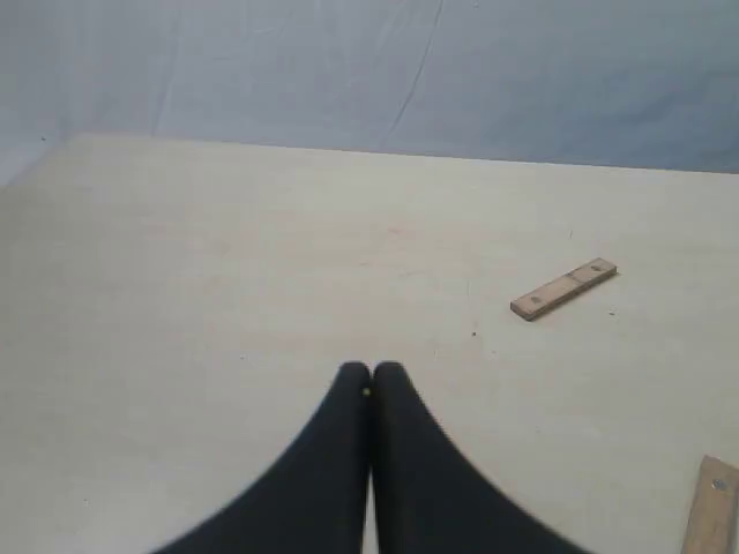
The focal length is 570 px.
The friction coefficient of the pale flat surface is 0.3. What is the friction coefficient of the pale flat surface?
It is 0.3.

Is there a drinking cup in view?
No, there is no drinking cup in view.

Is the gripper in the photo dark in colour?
Yes, the gripper is dark in colour.

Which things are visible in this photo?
The photo shows a pale flat surface, two small wooden strips, a bluish-grey backdrop and the dark gripper.

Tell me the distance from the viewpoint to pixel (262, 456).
Around 11.7 inches.

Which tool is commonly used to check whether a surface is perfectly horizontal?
A spirit level.

